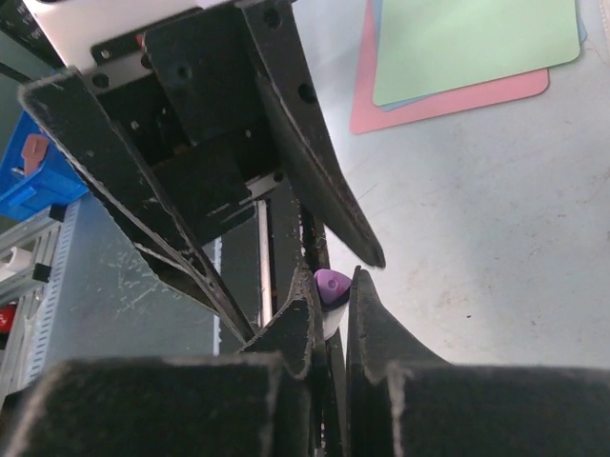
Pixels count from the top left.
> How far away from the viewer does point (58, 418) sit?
3.2 cm.
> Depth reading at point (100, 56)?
16.8 cm.
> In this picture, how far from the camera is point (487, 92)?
40.6 cm.
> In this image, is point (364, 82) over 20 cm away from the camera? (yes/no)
Yes.
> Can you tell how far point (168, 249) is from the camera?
16.1 cm.
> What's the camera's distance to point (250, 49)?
17.4 cm.
